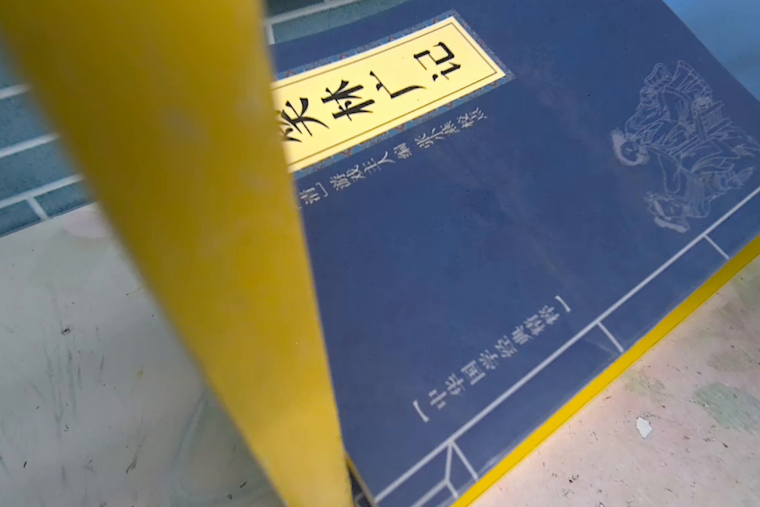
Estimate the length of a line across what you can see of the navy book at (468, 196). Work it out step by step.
Real size ≈ 13.4 cm
Endpoints: (324, 32), (614, 361)
Apparent size = √((614 - 324)² + (361 - 32)²) = 439 px
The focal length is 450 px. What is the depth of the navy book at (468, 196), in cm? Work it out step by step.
Depth = focal length × real size / apparent size = 450 × 13.4 / 439 = 13.7 cm
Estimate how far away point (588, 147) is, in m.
0.143
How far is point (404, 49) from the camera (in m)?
0.153
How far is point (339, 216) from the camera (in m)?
0.122
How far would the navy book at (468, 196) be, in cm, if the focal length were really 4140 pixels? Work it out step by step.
Depth = focal length × real size / apparent size = 4140 × 13.4 / 439 = 126.4 cm
